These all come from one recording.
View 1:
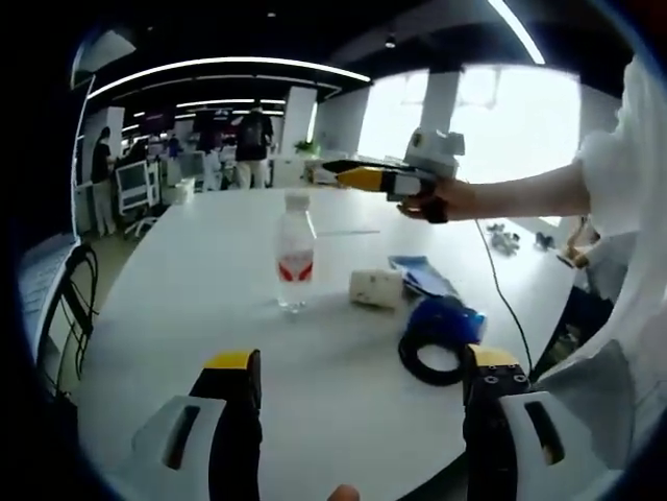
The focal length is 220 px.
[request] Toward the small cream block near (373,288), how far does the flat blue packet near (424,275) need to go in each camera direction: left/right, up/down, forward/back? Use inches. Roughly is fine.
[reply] 5 inches left, 0 inches down and 5 inches back
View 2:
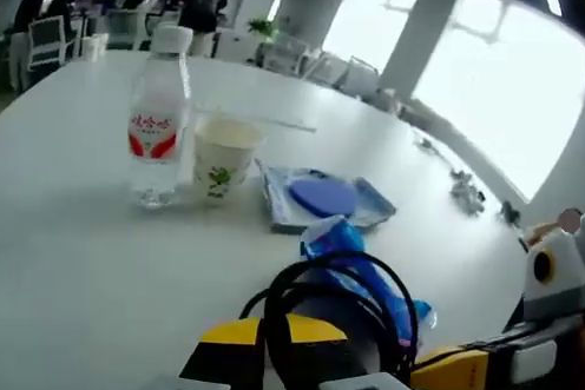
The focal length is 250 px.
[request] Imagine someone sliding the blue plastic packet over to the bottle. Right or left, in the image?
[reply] left
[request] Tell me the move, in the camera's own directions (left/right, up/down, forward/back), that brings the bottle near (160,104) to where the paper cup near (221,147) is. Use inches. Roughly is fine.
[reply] 2 inches right, 1 inch down and 2 inches forward
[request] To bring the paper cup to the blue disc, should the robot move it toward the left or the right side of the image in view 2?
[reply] right
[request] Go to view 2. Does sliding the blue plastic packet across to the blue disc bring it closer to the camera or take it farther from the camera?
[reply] farther
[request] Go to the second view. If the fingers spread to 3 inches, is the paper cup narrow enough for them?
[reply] yes
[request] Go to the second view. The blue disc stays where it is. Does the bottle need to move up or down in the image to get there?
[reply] down
